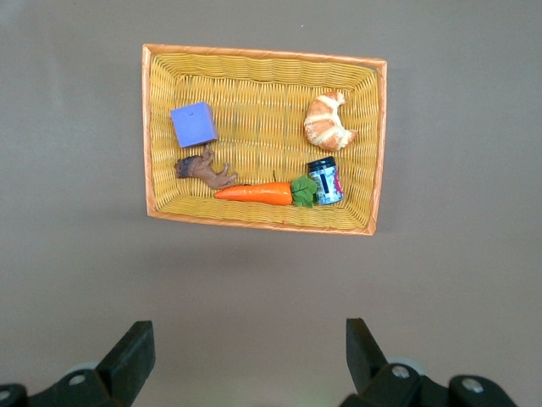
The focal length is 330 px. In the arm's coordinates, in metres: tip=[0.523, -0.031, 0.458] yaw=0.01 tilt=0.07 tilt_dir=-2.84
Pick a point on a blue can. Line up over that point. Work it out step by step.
Blue can: at (323, 170)
Spot straight below the gripper: (281, 204)
Offset right in the image ≈ 0.073 m
Offset up in the image ≈ 0.062 m
Image right, in the arm's axes = (cos(yaw), sin(yaw)) = (cos(0.01), sin(0.01)) = (1.000, 0.010)
Image up, in the arm's axes = (-sin(yaw), cos(yaw)) = (-0.010, 1.000)
Move = offset right × image right + offset up × image up = 0.073 × (1.000, 0.010) + 0.062 × (-0.010, 1.000) = (0.072, 0.063) m
New position = tip + move = (0.523, -0.031) + (0.072, 0.063) = (0.595, 0.032) m
Distance to move = √(0.072² + 0.063²) = 0.096 m
Already lined up (within 0.02 m)? 0.096 ≥ 0.02, so no
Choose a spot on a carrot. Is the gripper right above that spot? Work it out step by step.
Carrot: at (272, 192)
Spot straight below the gripper: (281, 204)
Offset right in the image ≈ -0.016 m
Offset up in the image ≈ 0.022 m
Image right, in the arm's axes = (cos(yaw), sin(yaw)) = (cos(0.01), sin(0.01)) = (1.000, 0.010)
Image up, in the arm's axes = (-sin(yaw), cos(yaw)) = (-0.010, 1.000)
Move = offset right × image right + offset up × image up = -0.016 × (1.000, 0.010) + 0.022 × (-0.010, 1.000) = (-0.016, 0.022) m
New position = tip + move = (0.523, -0.031) + (-0.016, 0.022) = (0.507, -0.009) m
Distance to move = √((-0.016)² + 0.022²) = 0.027 m
Lined up (within 0.02 m)? 0.027 ≥ 0.02, so no
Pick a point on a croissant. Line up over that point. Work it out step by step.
Croissant: at (326, 133)
Spot straight below the gripper: (281, 204)
Offset right in the image ≈ 0.078 m
Offset up in the image ≈ 0.123 m
Image right, in the arm's axes = (cos(yaw), sin(yaw)) = (cos(0.01), sin(0.01)) = (1.000, 0.010)
Image up, in the arm's axes = (-sin(yaw), cos(yaw)) = (-0.010, 1.000)
Move = offset right × image right + offset up × image up = 0.078 × (1.000, 0.010) + 0.123 × (-0.010, 1.000) = (0.077, 0.124) m
New position = tip + move = (0.523, -0.031) + (0.077, 0.124) = (0.600, 0.093) m
Distance to move = √(0.077² + 0.124²) = 0.146 m
Already lined up (within 0.02 m)? 0.146 ≥ 0.02, so no
